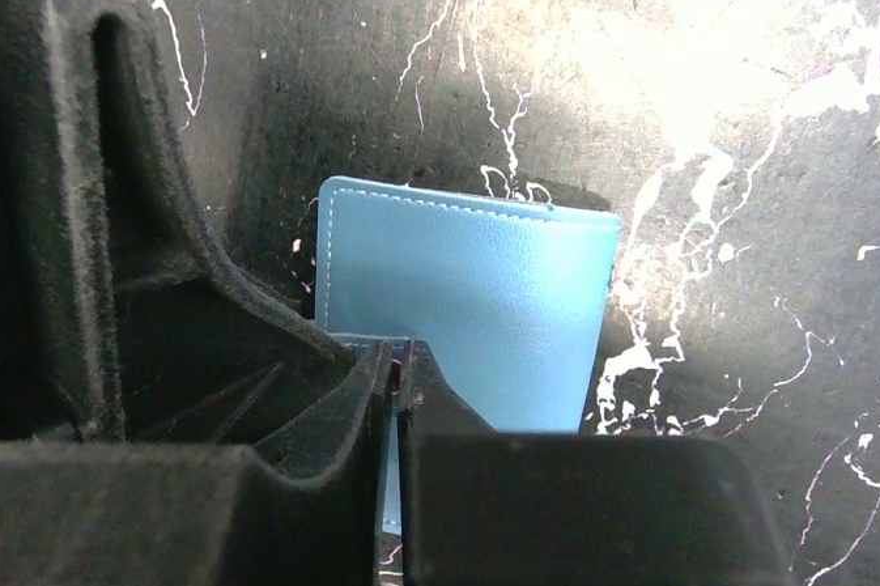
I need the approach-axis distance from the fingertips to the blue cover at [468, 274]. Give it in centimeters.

1.5 centimeters

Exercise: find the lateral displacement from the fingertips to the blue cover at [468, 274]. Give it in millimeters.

19 millimeters right

